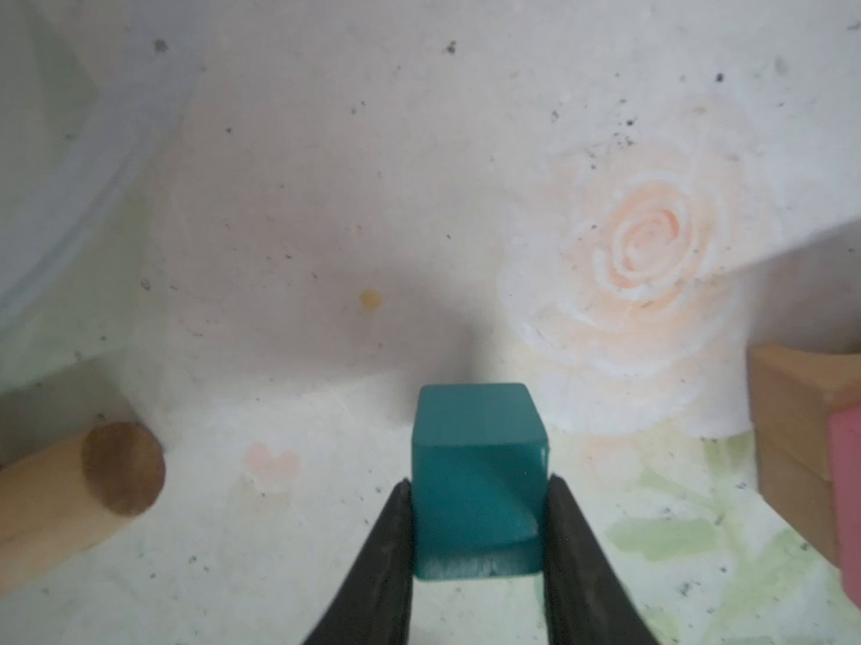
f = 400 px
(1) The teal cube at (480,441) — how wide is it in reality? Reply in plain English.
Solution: Side to side, the width of the teal cube at (480,441) is about 0.028 metres.
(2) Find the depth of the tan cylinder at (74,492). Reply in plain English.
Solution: In this image, the depth of the tan cylinder at (74,492) is roughly 0.094 metres.
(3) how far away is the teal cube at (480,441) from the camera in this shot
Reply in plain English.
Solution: The estimated depth of the teal cube at (480,441) from the camera is 0.083 metres.
